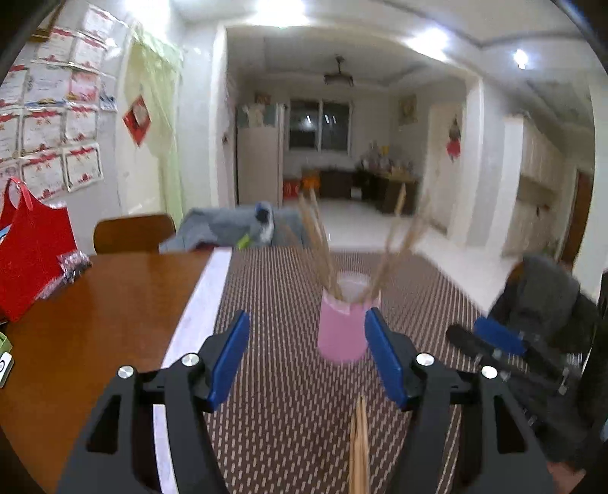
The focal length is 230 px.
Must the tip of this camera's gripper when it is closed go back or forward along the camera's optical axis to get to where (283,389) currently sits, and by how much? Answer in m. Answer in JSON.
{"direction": "forward", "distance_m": 0.144}

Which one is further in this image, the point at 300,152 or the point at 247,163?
the point at 300,152

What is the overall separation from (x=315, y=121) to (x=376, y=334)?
465.1cm

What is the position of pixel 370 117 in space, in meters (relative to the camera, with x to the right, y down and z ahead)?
(1.264, -2.697, 3.924)

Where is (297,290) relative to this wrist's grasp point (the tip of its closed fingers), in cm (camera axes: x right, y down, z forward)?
(-1.8, 4.2, 35.6)

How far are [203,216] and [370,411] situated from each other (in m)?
0.71

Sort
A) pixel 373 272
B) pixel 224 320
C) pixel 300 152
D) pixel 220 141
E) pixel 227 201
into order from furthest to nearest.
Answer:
pixel 300 152, pixel 227 201, pixel 220 141, pixel 373 272, pixel 224 320

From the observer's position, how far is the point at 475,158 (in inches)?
82.26

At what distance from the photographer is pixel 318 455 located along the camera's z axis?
0.19 meters

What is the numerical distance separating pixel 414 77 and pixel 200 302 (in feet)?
13.09

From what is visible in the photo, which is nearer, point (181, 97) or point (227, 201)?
point (181, 97)

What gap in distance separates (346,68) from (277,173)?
7.127 feet

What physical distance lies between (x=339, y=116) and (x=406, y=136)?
1.34 meters

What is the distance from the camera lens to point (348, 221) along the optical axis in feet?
10.45

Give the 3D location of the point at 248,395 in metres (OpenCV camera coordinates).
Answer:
(-0.076, 0.185, 0.259)

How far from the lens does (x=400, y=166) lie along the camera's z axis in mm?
3595

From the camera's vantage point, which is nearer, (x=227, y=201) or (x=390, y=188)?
(x=227, y=201)

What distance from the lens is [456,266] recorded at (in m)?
2.10

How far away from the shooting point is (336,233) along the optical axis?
274.3 cm

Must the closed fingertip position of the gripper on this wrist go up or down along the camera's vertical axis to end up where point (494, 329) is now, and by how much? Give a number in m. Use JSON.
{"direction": "down", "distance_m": 0.026}

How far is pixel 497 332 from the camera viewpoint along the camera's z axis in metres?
0.13

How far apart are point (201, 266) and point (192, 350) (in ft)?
0.92

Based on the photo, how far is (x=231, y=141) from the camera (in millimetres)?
2726

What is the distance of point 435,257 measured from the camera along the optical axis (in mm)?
2277

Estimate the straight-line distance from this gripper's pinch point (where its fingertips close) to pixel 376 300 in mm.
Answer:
185

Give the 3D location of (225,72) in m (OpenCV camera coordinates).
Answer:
(-0.806, -1.828, 1.716)

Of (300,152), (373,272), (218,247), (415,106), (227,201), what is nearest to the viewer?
(373,272)
